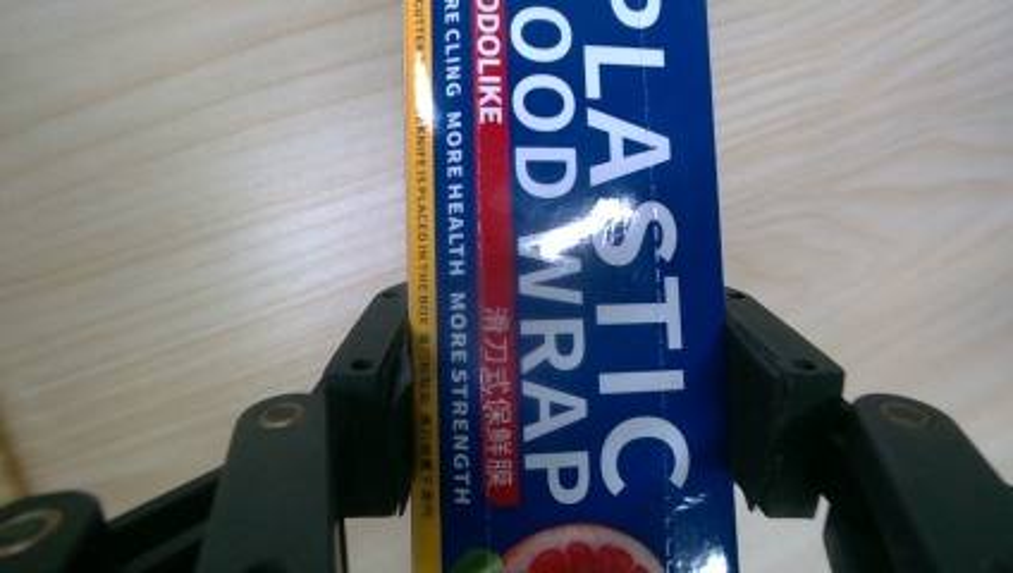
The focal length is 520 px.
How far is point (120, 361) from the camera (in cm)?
15.4
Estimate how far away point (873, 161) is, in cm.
19.2
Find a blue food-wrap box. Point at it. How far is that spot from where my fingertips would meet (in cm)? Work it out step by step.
Where the fingertips would meet: pixel (553, 316), depth ≈ 11.2 cm
Blue food-wrap box: pixel (567, 306), depth ≈ 8.7 cm
Ahead = object depth − fingertip depth = 8.7 − 11.2 = -2.5 cm
Right of the fingertips ≈ 0.0 cm
Down from the fingertips ≈ -0.3 cm
Total distance = √(ahead² + right² + down²) = √((-2.5)² + 0.0² + (-0.3)²) = 2.5 cm
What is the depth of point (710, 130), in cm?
9.3
